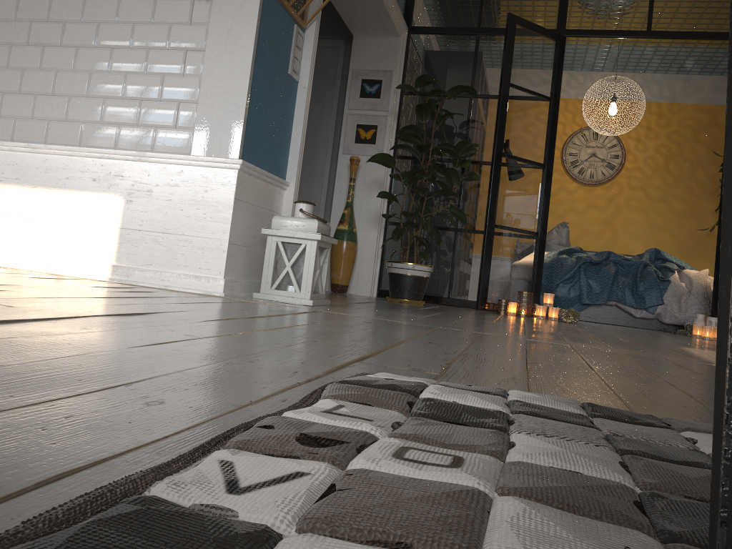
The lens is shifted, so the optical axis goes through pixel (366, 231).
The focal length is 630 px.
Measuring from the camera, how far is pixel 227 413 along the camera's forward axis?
67 centimetres

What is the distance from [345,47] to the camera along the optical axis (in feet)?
19.0

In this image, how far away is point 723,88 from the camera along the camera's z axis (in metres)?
7.37

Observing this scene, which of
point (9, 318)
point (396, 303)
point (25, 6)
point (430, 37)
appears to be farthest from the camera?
point (430, 37)

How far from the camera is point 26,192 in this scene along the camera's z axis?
9.87 feet

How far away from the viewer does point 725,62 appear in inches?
275

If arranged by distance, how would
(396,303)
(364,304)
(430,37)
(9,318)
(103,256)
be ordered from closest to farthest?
(9,318) < (103,256) < (364,304) < (396,303) < (430,37)

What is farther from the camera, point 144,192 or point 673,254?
point 673,254

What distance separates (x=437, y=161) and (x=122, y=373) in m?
4.72

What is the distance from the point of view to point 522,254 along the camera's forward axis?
4980 mm

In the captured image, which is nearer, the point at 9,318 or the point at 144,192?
the point at 9,318

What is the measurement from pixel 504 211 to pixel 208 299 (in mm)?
2998

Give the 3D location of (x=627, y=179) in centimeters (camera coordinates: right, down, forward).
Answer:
(311, -61, 752)

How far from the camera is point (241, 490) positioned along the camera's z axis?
38cm

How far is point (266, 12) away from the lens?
114 inches

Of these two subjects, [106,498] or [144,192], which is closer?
[106,498]

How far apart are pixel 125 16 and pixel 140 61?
241 millimetres

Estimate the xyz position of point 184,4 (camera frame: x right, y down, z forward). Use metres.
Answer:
(-0.83, -1.03, 2.87)

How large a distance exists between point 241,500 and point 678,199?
7.94 m

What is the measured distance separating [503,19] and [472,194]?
151 cm

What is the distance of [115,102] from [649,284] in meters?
4.34

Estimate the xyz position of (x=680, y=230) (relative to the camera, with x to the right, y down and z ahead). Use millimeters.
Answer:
(3649, -9, 7330)

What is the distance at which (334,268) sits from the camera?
5.05 m
